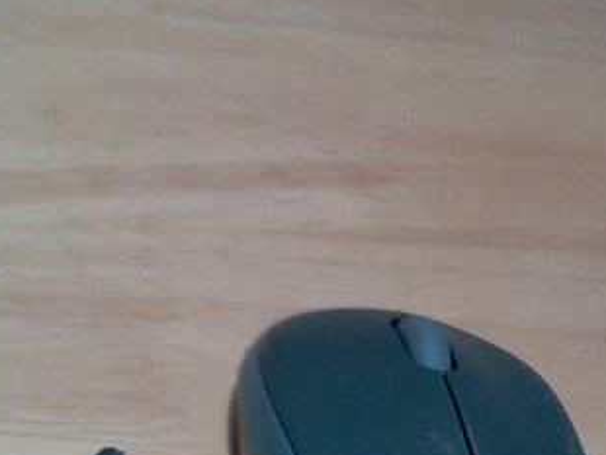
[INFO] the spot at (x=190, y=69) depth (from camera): 238 mm
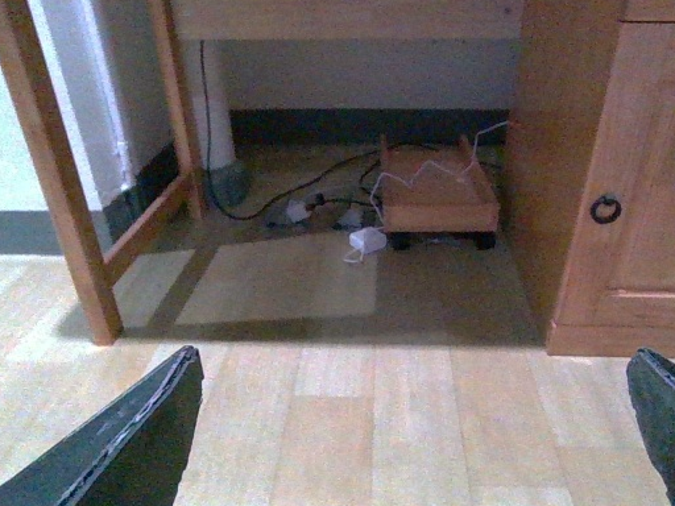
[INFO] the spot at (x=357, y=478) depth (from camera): 688 mm
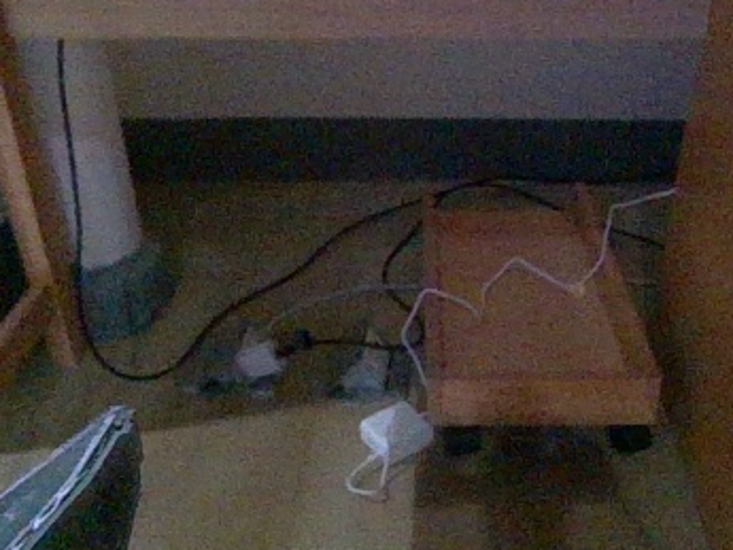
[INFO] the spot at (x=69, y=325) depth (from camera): 1107 mm
